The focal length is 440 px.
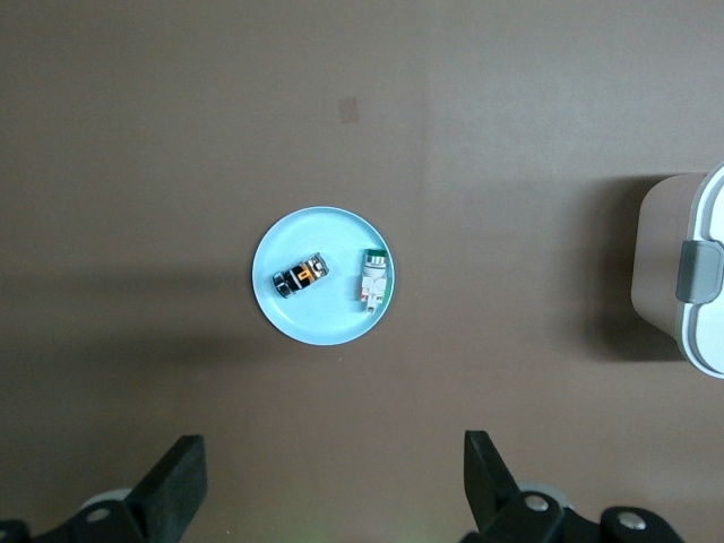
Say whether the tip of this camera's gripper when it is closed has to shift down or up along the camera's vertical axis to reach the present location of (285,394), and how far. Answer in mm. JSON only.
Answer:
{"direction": "down", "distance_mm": 105}

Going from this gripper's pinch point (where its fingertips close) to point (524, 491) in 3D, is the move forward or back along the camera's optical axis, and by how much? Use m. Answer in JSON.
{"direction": "back", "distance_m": 0.051}

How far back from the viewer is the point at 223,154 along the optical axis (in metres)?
0.558

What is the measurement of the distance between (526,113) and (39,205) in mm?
641

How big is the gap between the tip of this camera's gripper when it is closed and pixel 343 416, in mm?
485

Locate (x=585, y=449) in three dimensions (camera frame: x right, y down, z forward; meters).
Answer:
(0.324, 0.256, 0.642)

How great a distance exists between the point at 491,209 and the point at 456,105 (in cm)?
14.0

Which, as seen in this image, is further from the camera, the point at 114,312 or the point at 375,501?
the point at 375,501

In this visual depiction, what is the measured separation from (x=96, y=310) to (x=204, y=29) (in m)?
0.392

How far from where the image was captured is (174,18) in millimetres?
527

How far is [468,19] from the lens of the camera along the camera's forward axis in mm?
531

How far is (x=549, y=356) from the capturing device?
0.614 meters

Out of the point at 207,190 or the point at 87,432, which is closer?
the point at 207,190

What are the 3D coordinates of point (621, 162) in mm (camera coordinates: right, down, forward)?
(332, -148, 565)

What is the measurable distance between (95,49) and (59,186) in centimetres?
17.7

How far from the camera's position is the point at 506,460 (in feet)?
2.114

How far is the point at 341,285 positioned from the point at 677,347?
0.481 metres

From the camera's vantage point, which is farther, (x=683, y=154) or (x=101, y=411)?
(x=101, y=411)

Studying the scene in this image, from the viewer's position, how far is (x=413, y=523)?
0.663 m

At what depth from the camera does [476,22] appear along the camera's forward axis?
532 mm

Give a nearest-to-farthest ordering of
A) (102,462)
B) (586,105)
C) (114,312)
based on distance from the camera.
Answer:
(586,105), (114,312), (102,462)

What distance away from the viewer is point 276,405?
24.57 inches

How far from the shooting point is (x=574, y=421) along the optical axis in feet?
2.078

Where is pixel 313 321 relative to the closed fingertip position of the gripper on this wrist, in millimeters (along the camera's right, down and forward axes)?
(-60, 0, 434)

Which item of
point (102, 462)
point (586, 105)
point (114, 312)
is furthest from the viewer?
point (102, 462)

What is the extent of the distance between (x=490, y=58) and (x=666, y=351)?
0.470m

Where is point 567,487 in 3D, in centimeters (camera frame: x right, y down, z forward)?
(30.3, 31.7, 65.4)
